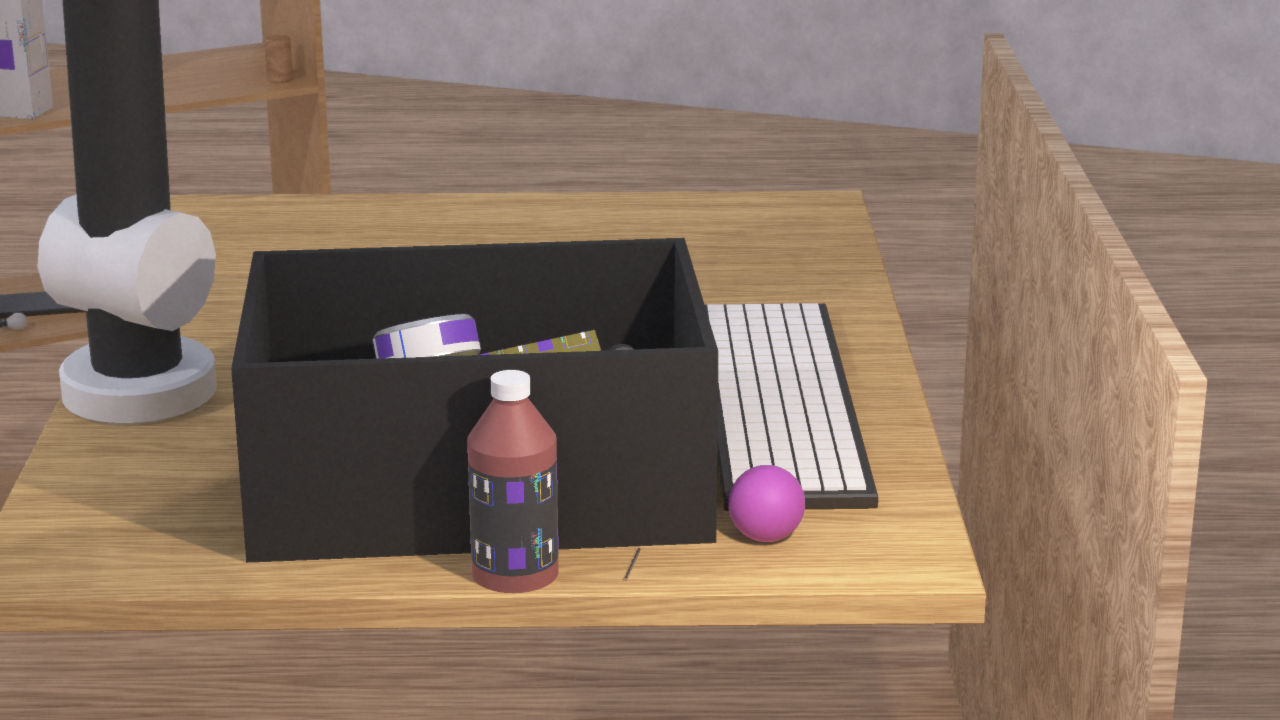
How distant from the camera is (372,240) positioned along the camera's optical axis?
2558mm

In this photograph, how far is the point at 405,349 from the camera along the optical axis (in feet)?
6.169

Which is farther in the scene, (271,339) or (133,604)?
(271,339)

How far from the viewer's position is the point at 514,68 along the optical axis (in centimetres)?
530.5

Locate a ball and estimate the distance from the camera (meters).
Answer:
[766, 503], 1.867 meters

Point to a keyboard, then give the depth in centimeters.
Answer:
(788, 403), 211.5 centimeters

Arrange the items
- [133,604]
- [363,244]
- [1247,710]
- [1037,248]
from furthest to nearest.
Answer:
1. [1247,710]
2. [363,244]
3. [1037,248]
4. [133,604]

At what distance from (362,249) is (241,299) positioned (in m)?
0.390

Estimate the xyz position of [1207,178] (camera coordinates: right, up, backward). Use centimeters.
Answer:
(115.2, 36.8, -473.1)

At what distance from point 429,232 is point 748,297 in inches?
15.64

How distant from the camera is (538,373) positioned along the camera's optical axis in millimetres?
1829

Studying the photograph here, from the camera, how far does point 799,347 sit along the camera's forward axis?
7.340 feet

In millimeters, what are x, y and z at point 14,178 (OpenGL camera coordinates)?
(-1274, 370, -4745)

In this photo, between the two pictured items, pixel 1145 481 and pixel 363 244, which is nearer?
pixel 1145 481

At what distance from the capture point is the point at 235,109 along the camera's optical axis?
16.998ft

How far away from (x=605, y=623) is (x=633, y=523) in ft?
0.314

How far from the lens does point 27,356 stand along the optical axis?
12.779 feet

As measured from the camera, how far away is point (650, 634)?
304.0cm

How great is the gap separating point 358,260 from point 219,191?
270.2cm
